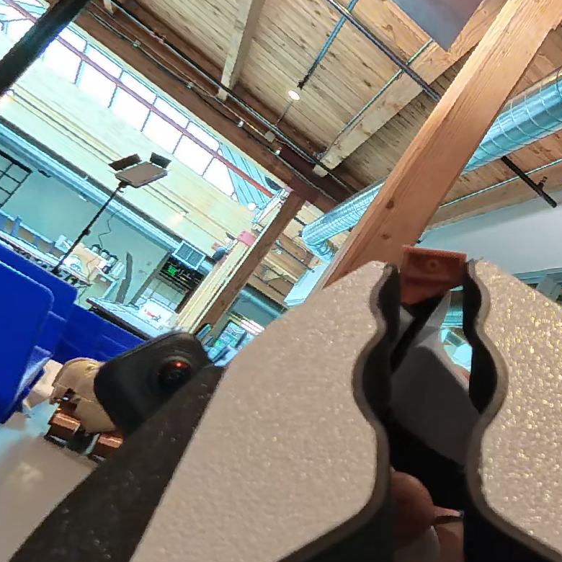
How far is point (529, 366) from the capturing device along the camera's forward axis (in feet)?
0.281

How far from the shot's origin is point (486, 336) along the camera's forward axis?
0.094m

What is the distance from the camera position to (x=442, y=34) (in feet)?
7.294

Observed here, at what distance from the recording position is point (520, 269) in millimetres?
3578

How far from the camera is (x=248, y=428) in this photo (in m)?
0.085

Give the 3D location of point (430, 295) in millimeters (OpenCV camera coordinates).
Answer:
(39, 4, 137)

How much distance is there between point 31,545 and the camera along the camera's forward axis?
0.074 metres

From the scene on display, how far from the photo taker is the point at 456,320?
3712mm

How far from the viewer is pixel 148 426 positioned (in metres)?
0.089

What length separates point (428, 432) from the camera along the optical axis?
0.180 m

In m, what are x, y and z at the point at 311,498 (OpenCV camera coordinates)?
(0.005, 0.027, 0.071)
